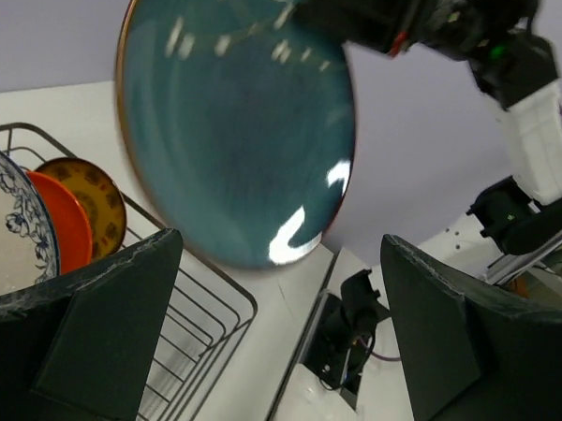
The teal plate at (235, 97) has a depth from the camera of 23 cm.
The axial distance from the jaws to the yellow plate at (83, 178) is 24 cm.
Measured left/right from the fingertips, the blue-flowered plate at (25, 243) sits 23 cm to the left.
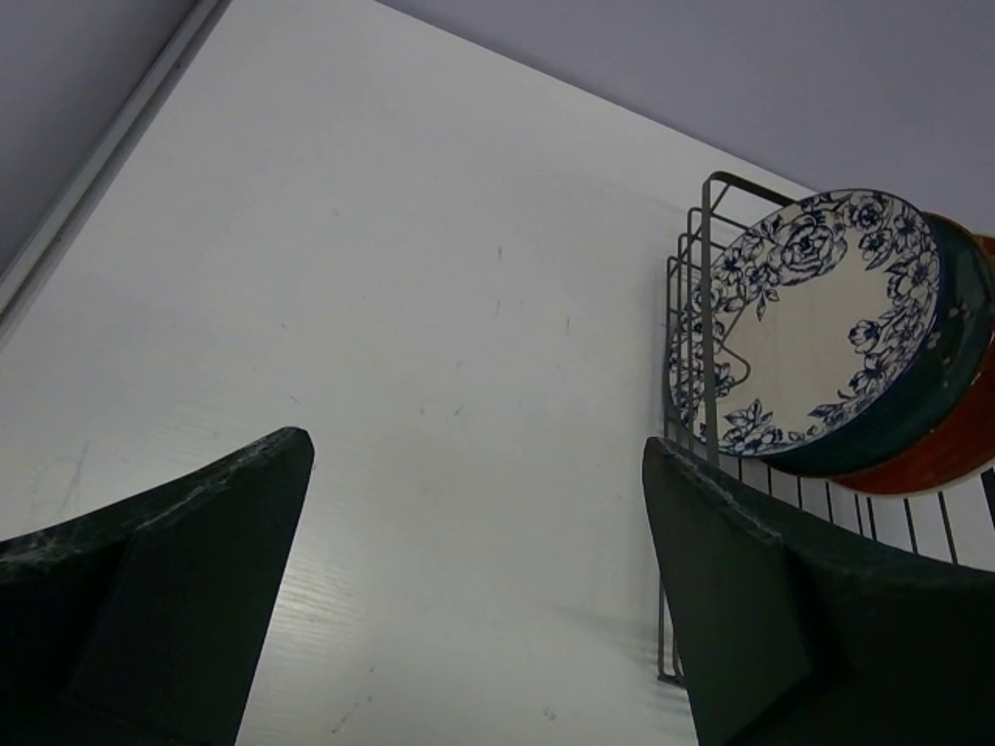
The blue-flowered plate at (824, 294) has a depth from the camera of 44 cm.
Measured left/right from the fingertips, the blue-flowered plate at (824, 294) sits 24 cm to the right.
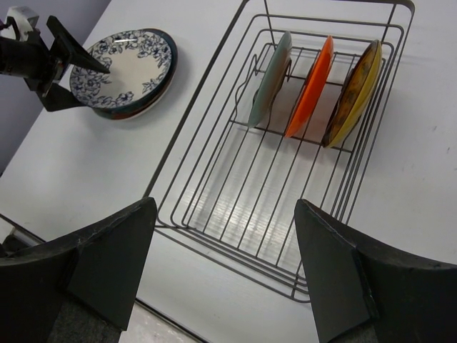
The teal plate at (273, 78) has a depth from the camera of 37 cm.
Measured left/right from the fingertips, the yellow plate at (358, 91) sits 15 cm to the right.
